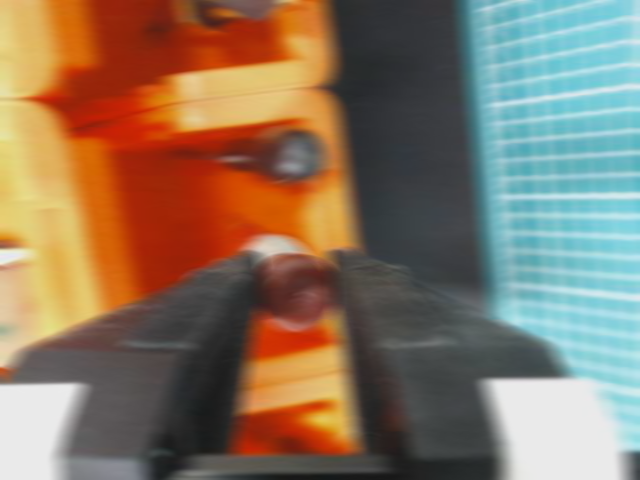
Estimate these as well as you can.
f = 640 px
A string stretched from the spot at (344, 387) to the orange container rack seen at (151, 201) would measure 6.9 inches.
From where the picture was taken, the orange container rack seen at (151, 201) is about 14.2 inches away.
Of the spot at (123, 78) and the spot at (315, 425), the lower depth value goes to the spot at (315, 425).
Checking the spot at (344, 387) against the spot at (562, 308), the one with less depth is the spot at (344, 387).
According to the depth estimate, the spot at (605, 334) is 12.5 inches from the camera.
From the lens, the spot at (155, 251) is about 14.3 inches away.
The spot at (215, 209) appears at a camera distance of 14.0 inches.
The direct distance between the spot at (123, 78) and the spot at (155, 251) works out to 3.8 inches.
